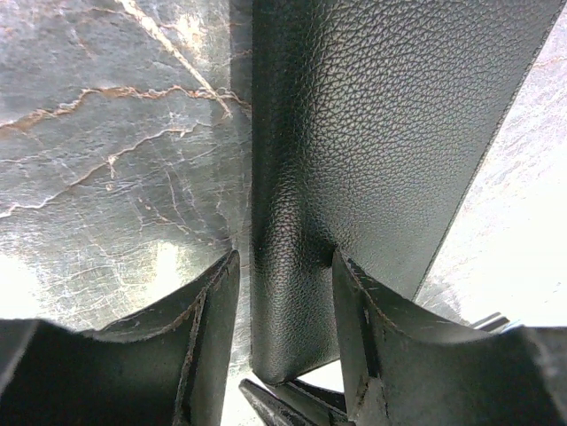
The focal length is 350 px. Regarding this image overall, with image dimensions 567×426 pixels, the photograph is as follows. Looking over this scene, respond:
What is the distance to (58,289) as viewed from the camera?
12.1 cm

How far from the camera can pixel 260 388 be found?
0.216 meters

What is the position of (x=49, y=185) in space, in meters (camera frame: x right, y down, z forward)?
(-0.069, -0.008, 0.099)

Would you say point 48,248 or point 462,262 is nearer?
point 48,248

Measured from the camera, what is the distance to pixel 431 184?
0.511 feet

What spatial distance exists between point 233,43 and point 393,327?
88 millimetres

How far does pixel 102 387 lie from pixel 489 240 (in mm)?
338

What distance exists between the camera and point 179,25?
3.62 inches

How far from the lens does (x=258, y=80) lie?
0.106 m

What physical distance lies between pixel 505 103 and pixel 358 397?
13.4cm

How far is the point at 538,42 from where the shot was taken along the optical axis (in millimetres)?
136

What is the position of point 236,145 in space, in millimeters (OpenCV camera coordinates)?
(-18, -24, 123)

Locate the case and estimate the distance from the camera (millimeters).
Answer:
(372, 133), 124 millimeters

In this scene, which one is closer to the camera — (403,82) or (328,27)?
(328,27)

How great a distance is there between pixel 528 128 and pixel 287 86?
0.653 feet

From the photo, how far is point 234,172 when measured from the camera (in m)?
0.129

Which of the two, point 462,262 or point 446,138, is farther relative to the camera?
point 462,262

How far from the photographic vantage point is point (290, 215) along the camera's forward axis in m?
0.131
